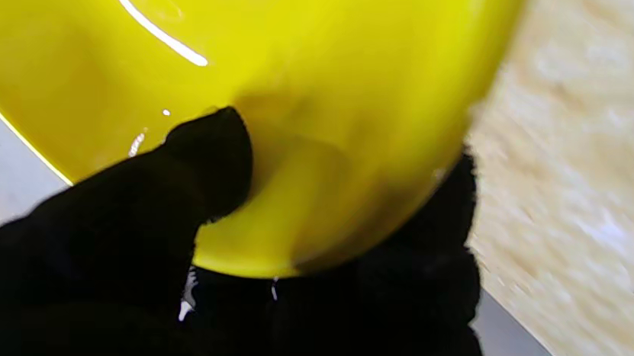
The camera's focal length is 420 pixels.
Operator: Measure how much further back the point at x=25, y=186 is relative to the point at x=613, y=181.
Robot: The gap is 24.3 cm.
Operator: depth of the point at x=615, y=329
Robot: Maybe 43.9 cm.
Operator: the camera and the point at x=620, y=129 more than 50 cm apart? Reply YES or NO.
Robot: NO
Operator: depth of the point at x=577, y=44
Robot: About 22.1 cm.
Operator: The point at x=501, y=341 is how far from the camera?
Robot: It's 64.2 cm away.
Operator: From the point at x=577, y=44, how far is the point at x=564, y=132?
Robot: Estimated: 6.9 cm.
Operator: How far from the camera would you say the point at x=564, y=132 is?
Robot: Close to 27.5 cm.
